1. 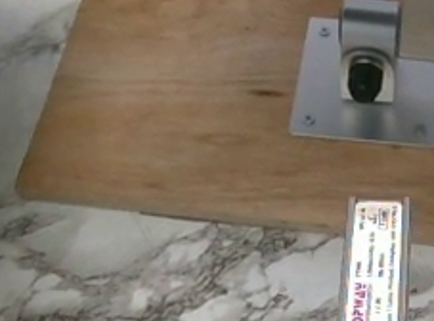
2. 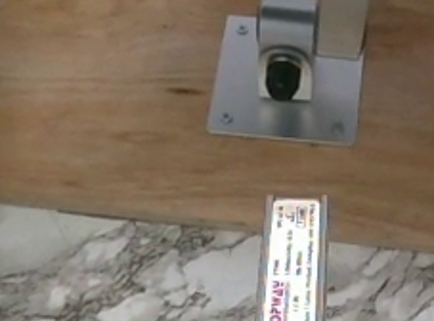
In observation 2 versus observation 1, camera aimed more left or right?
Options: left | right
right
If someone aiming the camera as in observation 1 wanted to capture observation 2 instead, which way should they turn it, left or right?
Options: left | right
right
